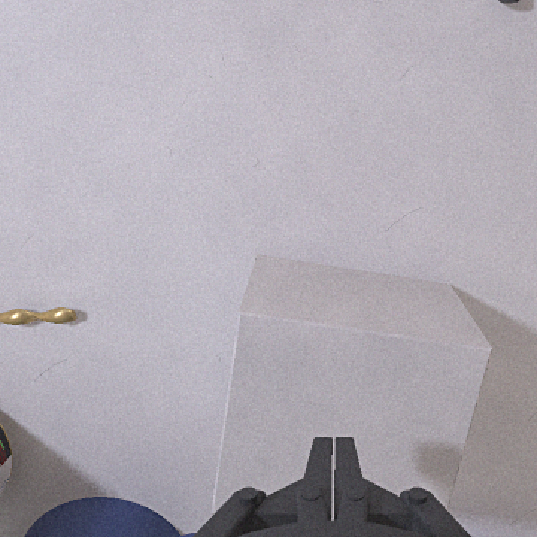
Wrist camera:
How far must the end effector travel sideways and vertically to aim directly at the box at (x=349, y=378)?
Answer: right by 0.005 m, up by 0.008 m
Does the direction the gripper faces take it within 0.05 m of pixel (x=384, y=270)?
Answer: yes
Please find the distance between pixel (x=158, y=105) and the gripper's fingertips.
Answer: 0.150 m
